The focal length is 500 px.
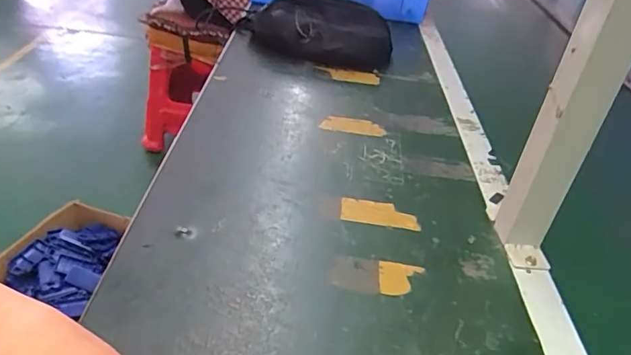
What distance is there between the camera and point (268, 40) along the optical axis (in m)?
0.941

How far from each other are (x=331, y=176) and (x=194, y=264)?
22.1 cm

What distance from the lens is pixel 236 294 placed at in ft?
1.457

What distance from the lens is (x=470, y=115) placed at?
84.1 centimetres

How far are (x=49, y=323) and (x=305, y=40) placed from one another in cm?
70.9

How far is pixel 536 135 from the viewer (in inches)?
20.42

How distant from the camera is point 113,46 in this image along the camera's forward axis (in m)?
2.537

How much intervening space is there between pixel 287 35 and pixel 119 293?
63.4cm

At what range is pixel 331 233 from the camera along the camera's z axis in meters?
0.527

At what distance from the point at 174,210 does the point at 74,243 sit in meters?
0.727

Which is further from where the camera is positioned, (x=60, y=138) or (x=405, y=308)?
(x=60, y=138)

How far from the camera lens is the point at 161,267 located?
456 millimetres

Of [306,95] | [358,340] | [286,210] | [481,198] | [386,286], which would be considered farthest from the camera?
[306,95]

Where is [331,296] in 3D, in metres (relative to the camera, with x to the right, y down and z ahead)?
(0.014, 0.110, 0.457)

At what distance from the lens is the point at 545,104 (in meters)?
0.497

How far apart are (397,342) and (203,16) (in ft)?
4.627

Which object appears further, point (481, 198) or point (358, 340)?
point (481, 198)

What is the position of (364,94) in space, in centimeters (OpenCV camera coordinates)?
(8.1, -13.8, 83.8)

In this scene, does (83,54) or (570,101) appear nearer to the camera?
(570,101)

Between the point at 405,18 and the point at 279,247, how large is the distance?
95.0 centimetres

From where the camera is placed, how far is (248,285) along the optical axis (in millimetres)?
454

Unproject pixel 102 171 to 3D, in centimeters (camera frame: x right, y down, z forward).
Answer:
(-82.6, -2.2, 189.2)

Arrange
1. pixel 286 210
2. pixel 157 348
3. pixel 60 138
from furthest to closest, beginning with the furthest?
1. pixel 60 138
2. pixel 286 210
3. pixel 157 348
